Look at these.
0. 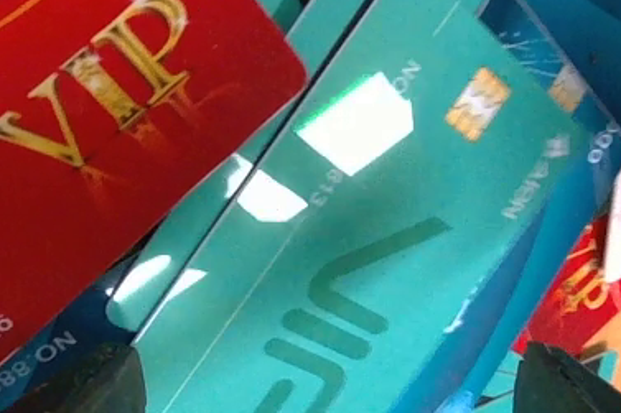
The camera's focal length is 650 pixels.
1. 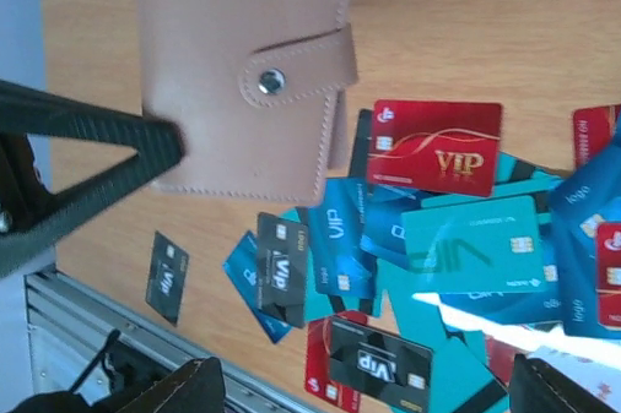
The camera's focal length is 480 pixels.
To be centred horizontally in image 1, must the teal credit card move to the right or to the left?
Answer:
Left.
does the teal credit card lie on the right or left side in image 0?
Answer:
Right.
